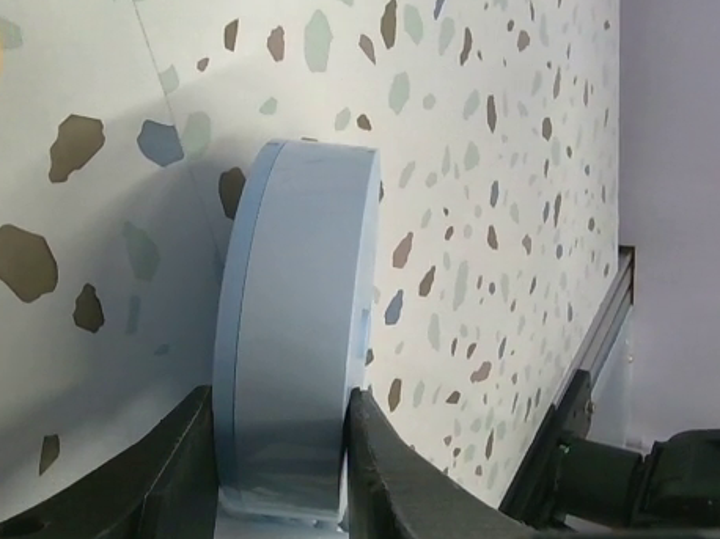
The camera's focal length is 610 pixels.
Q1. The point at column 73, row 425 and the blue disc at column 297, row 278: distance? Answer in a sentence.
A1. The straight-line distance between the point at column 73, row 425 and the blue disc at column 297, row 278 is 7.5 centimetres.

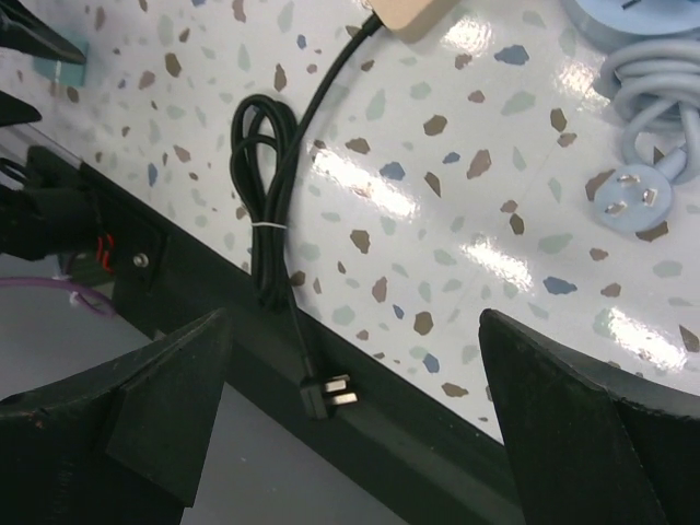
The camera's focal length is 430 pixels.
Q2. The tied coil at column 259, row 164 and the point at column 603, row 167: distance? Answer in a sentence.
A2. The straight-line distance between the tied coil at column 259, row 164 and the point at column 603, row 167 is 24.5 centimetres.

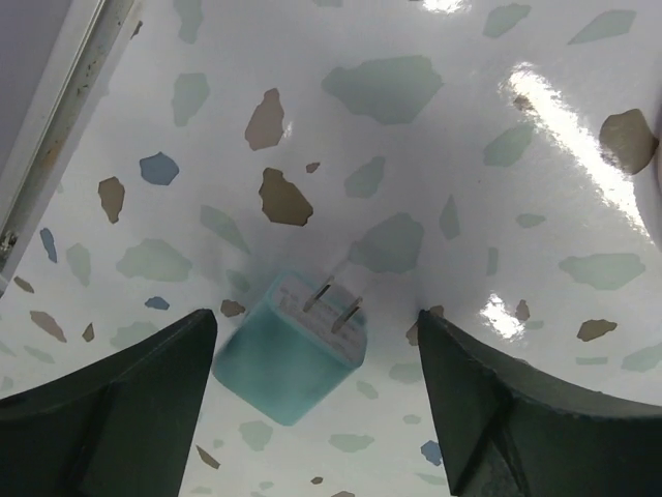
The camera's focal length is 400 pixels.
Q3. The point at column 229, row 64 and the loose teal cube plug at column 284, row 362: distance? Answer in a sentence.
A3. The straight-line distance between the point at column 229, row 64 and the loose teal cube plug at column 284, row 362 is 9.9 centimetres.

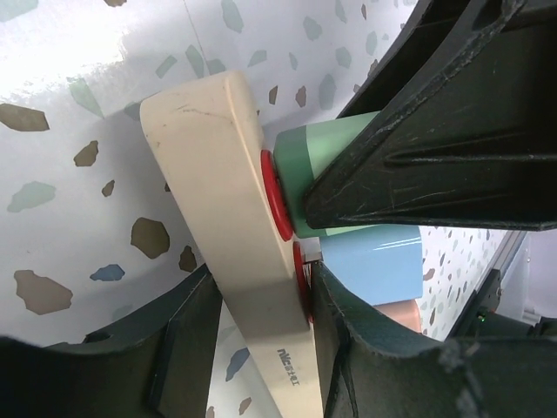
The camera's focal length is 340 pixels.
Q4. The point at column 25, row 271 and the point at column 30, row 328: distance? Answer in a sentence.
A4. The straight-line distance between the point at column 25, row 271 and the point at column 30, row 328 is 2.1 centimetres.

